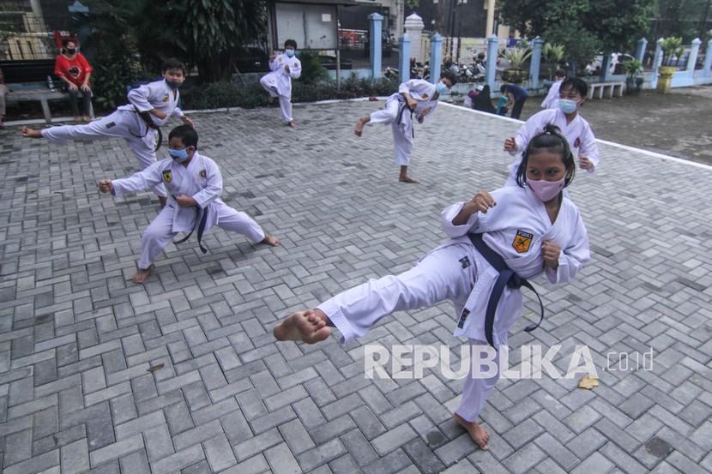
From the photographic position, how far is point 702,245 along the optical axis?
5.25 metres

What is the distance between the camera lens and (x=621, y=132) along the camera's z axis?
43.3 feet

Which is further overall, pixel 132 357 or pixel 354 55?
pixel 354 55

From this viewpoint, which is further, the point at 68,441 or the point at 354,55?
the point at 354,55

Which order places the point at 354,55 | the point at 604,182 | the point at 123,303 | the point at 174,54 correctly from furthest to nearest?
the point at 354,55
the point at 174,54
the point at 604,182
the point at 123,303

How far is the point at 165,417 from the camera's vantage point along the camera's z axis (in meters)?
2.87

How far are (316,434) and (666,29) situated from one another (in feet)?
117

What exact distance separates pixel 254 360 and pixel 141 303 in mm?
1299

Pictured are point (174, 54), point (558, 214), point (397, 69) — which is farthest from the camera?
point (397, 69)

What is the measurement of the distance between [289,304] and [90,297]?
172 centimetres

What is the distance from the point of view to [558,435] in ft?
9.21

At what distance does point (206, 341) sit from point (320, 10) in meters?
11.9

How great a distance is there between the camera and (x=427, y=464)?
8.58 ft

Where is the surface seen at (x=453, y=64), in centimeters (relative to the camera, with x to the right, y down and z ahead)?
(392, -694, 1914)

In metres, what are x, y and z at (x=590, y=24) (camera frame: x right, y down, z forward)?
(8.98, -8.14, 18.20)

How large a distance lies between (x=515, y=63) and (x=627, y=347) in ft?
56.0

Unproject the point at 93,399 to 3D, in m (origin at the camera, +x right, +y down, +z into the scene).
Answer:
(-1.65, 1.02, 2.99)

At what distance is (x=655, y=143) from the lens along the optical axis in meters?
11.9

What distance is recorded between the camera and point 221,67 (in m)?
12.8

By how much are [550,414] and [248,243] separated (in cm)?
341

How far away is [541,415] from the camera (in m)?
2.95

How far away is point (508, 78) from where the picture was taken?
692 inches

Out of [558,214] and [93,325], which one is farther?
[93,325]
